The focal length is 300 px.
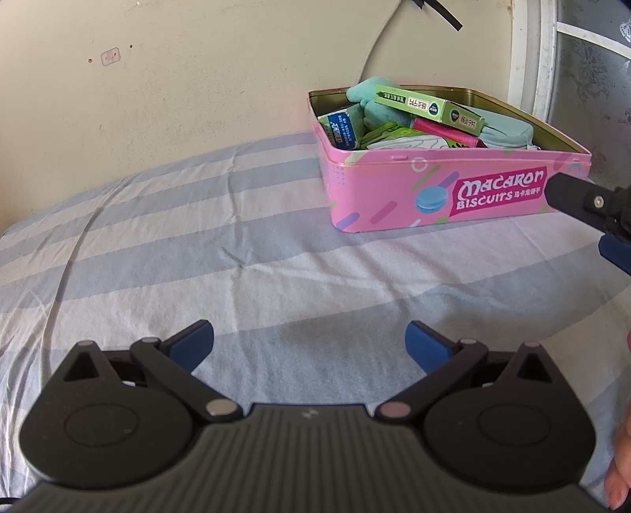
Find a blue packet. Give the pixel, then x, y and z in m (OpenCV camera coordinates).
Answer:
(341, 131), at (0.033, -0.118, 0.265)

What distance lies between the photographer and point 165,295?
21.4 cm

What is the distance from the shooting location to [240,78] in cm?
39.4

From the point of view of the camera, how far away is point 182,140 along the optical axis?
1.442ft

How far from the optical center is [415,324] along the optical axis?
123mm

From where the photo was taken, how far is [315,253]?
0.231m

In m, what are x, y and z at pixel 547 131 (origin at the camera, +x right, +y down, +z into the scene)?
(0.314, -0.160, 0.264)

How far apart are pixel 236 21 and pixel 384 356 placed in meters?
0.466

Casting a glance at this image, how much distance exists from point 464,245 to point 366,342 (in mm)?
121

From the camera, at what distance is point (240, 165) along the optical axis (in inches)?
15.05

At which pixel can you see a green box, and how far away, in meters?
[427, 107], 0.272 meters

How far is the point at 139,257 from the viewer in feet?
0.841

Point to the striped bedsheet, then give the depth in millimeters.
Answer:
(196, 244), 258 millimeters

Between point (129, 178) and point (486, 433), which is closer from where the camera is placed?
point (486, 433)

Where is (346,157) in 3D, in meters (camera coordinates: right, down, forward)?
(0.028, -0.069, 0.202)

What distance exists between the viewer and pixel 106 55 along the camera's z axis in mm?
301

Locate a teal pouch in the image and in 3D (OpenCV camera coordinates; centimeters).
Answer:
(504, 132), at (23.5, -14.4, 27.1)

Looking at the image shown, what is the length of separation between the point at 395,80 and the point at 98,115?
518mm

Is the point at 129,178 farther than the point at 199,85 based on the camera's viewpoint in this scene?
Yes

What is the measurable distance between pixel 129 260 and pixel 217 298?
0.402ft

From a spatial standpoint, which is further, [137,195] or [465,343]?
[137,195]
